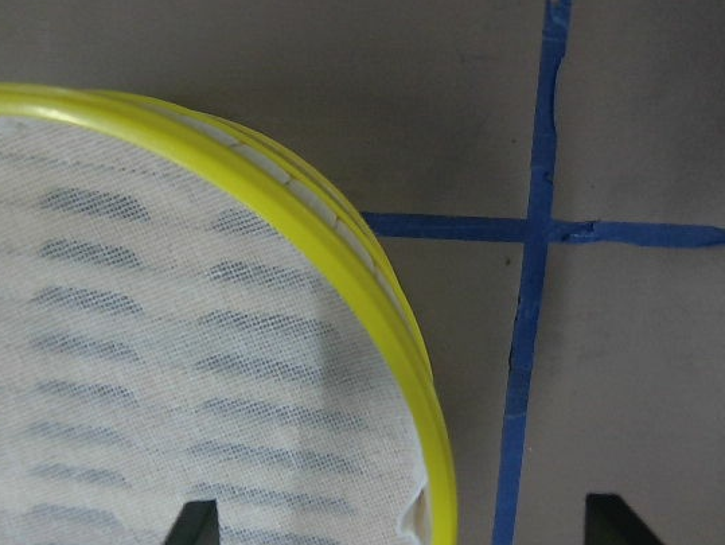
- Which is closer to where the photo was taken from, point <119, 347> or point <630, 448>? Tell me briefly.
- Point <119, 347>, it seems.
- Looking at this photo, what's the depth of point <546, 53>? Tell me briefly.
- About 251 millimetres.
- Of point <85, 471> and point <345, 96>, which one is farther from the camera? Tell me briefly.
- Farther: point <345, 96>
